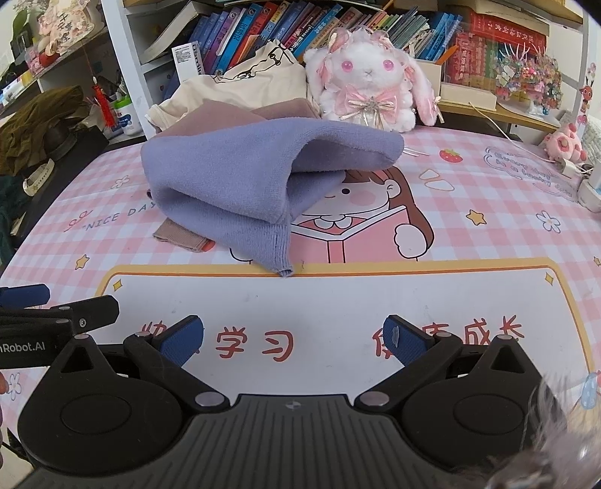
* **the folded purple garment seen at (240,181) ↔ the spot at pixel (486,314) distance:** 9 inches.
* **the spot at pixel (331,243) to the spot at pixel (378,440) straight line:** 9 inches.
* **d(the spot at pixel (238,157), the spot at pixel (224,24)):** 16 inches.
